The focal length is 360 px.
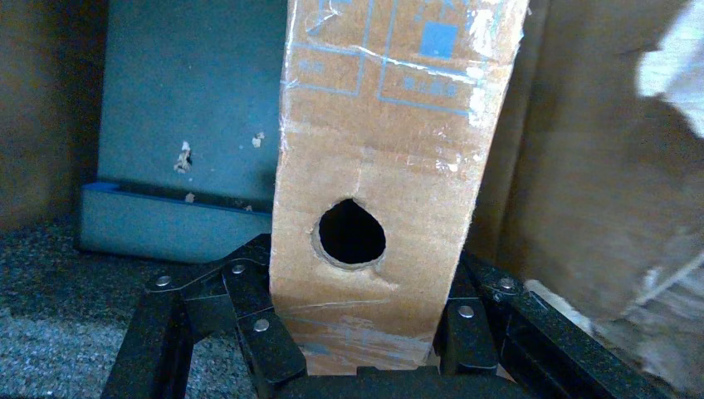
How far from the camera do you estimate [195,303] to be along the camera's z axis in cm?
10.0

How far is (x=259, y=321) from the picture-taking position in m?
0.088

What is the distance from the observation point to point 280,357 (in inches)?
3.03

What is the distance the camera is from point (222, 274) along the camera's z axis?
108mm

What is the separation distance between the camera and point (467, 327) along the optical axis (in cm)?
9.0

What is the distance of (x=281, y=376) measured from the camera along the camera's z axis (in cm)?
7.3
